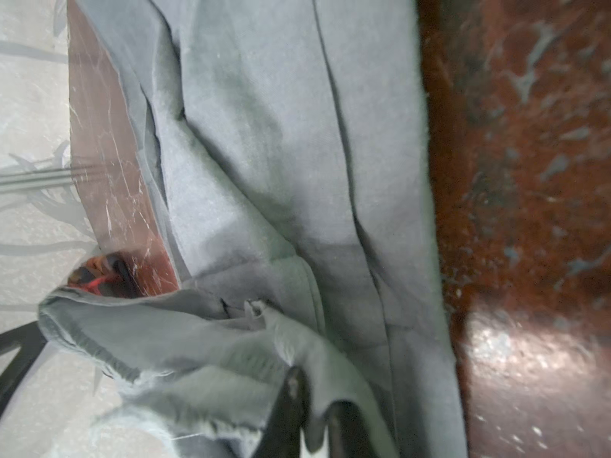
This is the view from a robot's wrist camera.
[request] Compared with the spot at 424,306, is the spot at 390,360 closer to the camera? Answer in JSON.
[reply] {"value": false}
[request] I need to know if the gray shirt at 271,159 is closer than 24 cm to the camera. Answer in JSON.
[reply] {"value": true}
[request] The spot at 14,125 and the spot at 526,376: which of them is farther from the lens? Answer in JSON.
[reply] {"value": "spot at 14,125"}
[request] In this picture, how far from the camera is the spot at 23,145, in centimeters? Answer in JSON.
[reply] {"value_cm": 55.9}
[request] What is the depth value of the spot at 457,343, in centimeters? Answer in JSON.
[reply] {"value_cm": 10.1}
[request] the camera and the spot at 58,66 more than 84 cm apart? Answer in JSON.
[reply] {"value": false}
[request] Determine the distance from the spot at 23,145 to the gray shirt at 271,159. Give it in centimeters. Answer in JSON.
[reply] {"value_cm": 74.3}
